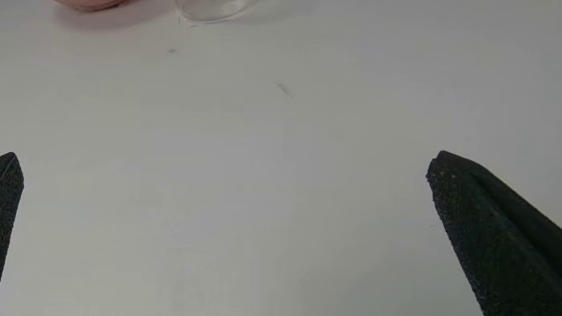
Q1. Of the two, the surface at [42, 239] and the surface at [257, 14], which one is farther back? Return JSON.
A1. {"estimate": "surface at [257, 14]"}

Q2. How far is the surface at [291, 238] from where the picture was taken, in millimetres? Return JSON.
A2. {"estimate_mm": 276}

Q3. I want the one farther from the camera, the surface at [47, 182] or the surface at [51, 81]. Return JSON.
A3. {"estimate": "surface at [51, 81]"}

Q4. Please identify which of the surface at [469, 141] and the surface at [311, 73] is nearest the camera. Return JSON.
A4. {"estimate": "surface at [469, 141]"}

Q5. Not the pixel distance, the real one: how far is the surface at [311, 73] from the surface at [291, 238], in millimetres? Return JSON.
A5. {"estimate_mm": 149}

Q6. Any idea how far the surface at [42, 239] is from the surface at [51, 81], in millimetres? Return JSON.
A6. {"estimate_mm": 175}

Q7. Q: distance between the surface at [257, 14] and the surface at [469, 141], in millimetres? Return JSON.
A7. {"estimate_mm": 215}

